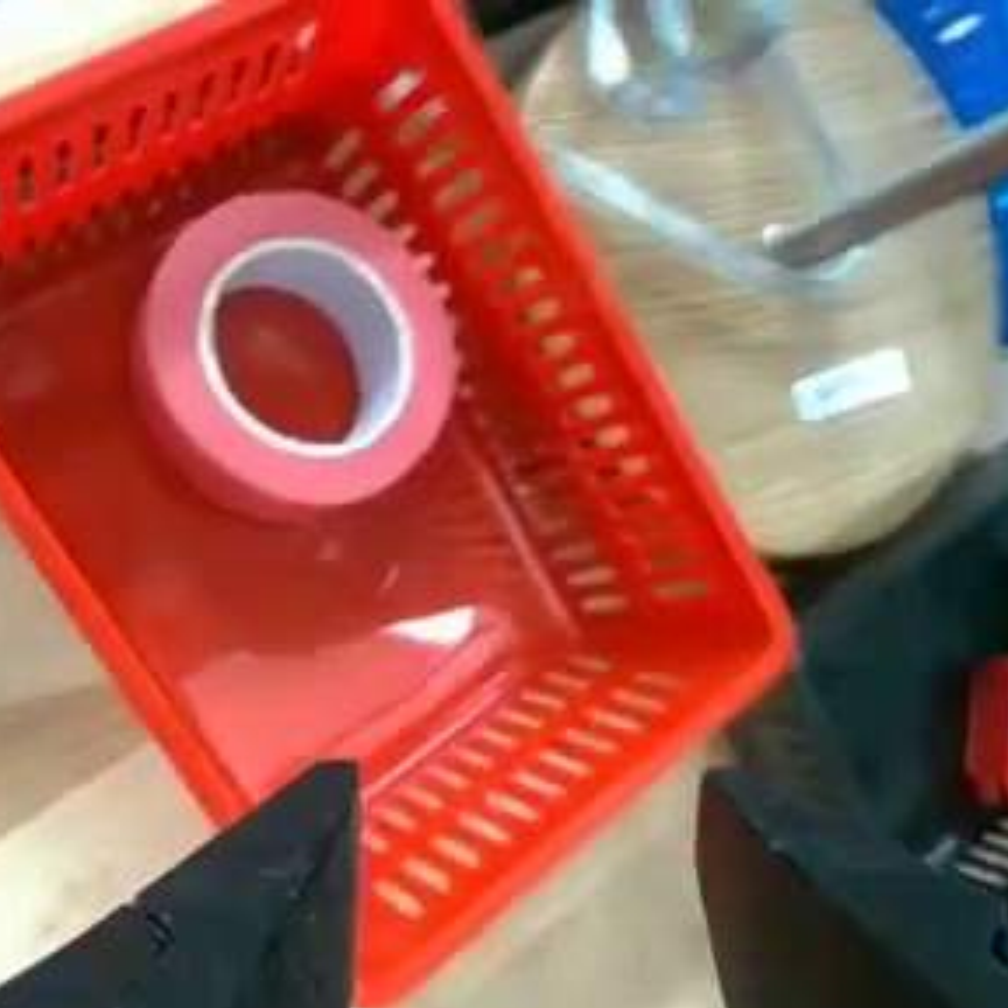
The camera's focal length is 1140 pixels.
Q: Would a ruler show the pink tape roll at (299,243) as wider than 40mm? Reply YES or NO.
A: YES.
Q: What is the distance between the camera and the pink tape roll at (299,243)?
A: 22.2cm.
